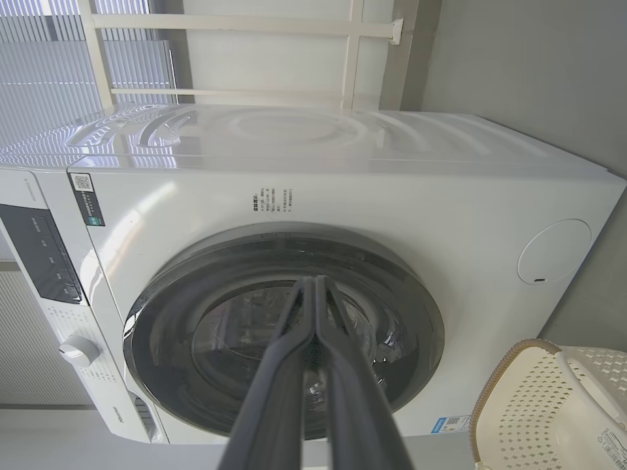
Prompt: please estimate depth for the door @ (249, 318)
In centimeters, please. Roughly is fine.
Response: 47

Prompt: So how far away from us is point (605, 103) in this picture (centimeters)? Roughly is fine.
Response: 43

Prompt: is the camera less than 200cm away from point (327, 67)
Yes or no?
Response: yes

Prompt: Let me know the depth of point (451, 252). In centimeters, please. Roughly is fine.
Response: 41

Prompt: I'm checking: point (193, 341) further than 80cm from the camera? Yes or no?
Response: no

